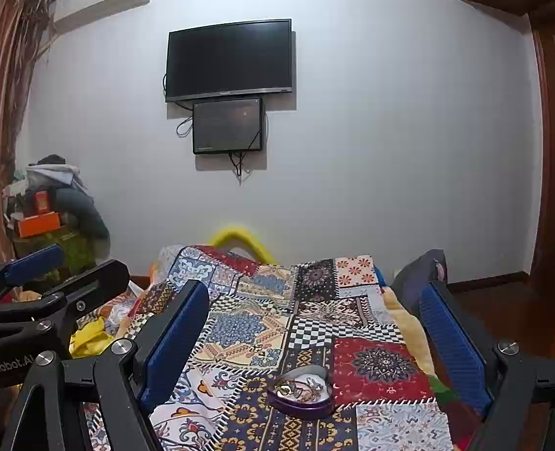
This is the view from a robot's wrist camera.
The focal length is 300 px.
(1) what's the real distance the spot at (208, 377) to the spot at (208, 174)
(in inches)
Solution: Approximately 53.2in
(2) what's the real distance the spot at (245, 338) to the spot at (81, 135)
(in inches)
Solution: Approximately 73.3in
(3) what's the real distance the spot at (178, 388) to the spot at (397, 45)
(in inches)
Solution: Approximately 73.0in
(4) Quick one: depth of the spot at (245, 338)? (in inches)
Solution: Approximately 22.8in
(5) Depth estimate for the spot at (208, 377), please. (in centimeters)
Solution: Approximately 47.1cm
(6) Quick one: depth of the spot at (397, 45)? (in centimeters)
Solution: Approximately 142.2cm
